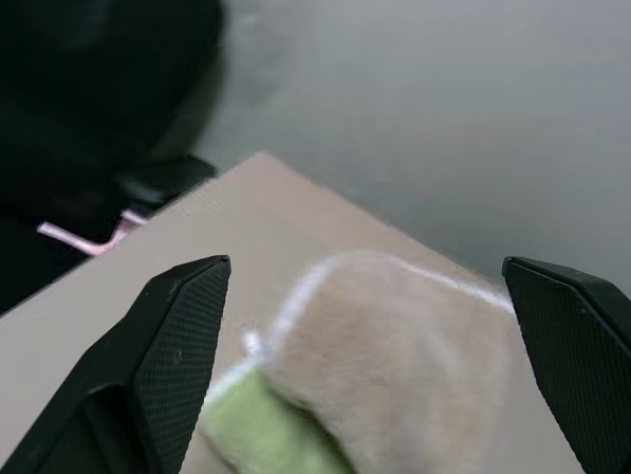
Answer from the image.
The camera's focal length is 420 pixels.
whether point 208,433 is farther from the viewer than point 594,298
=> yes
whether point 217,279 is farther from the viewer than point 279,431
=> no
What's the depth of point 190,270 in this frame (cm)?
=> roughly 8.7 centimeters
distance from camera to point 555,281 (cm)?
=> roughly 8.2 centimeters
